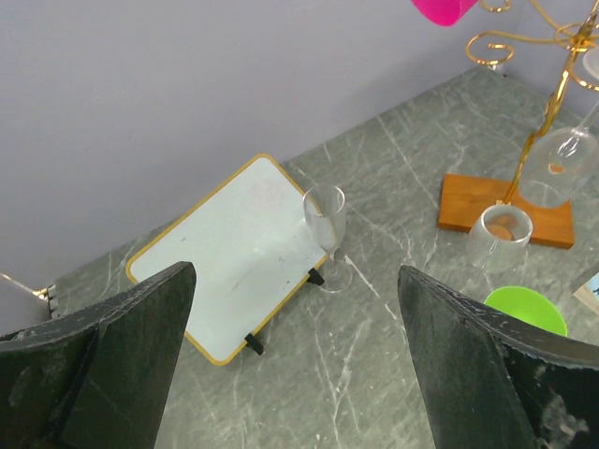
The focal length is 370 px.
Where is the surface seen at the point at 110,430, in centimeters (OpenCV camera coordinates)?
(-4.5, 4.9, 8.6)

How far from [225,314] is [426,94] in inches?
27.41

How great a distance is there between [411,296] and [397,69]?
2.546 feet

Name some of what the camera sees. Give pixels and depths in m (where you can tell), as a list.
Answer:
- pink bowl (442,10)
- rack (560,91): 0.452 m

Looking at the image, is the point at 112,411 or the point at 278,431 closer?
the point at 112,411

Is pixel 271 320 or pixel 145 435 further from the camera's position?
pixel 271 320

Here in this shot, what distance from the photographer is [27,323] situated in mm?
640

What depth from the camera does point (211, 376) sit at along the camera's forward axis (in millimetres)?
565

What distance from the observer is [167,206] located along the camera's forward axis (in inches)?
28.92

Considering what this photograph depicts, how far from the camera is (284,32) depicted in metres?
0.61

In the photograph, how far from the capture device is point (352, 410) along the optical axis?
0.51m

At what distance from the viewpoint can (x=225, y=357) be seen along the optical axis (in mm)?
548

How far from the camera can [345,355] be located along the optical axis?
1.822 feet

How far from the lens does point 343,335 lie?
1.882 ft

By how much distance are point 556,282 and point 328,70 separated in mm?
541

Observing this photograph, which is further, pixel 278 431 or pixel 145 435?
pixel 278 431

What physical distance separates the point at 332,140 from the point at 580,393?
0.81 meters

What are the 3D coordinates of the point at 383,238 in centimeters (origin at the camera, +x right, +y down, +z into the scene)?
(15.3, 2.2, 66.5)
